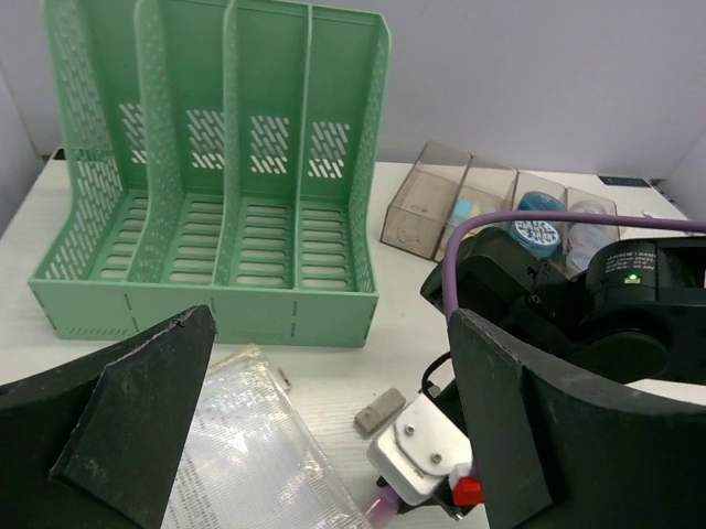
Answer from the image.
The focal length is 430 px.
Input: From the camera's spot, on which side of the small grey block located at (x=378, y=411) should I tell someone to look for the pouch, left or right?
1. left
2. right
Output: 1
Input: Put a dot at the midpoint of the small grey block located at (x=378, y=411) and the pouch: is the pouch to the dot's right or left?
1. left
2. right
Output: 1
